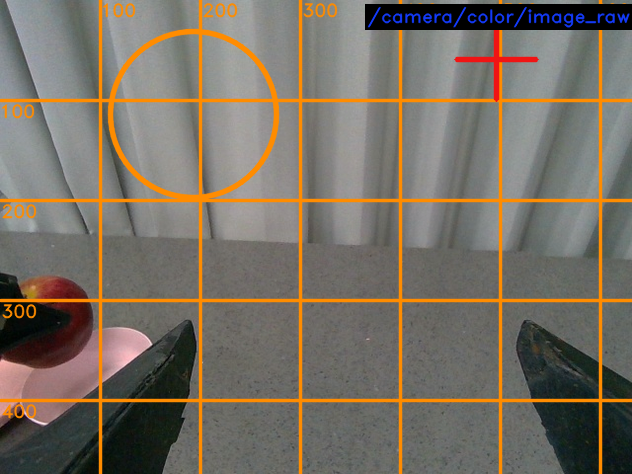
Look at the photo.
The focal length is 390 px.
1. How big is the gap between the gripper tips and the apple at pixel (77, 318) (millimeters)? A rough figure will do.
282 millimetres
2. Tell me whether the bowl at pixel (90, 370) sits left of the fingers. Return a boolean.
true
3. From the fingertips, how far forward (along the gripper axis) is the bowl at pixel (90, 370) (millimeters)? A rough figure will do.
222 millimetres
